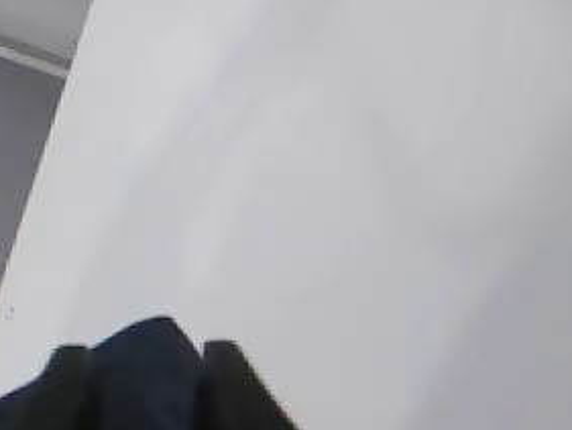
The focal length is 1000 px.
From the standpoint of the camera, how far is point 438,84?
0.362 metres

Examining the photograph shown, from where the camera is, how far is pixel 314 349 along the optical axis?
15.10 inches

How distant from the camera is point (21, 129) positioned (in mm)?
1067

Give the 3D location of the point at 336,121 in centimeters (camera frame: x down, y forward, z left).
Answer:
(-3.8, 41.0, -2.0)

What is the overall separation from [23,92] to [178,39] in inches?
21.29

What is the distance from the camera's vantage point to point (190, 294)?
1.579 ft

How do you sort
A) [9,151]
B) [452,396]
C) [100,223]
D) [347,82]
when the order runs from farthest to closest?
[9,151] > [100,223] > [347,82] > [452,396]

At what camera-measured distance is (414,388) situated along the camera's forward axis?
33.3cm

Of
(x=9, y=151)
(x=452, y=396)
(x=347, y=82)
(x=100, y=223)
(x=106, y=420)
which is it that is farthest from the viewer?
(x=9, y=151)

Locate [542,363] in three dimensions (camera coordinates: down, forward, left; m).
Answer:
(0.041, 0.293, -0.070)

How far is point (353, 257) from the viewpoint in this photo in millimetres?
378

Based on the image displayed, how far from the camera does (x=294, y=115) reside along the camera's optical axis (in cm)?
44.1

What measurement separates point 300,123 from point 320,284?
80 millimetres

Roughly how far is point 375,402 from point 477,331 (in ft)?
0.165

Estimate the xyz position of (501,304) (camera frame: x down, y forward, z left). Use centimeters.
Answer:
(2.7, 31.1, -6.3)

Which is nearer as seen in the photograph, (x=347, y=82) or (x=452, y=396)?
(x=452, y=396)

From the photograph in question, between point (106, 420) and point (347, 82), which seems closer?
point (106, 420)

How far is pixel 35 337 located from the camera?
65.1 cm

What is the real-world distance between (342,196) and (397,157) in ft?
0.106

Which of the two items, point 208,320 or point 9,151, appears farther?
point 9,151

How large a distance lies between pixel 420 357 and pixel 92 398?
0.240 meters

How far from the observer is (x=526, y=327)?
30.1 centimetres

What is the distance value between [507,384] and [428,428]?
0.034m
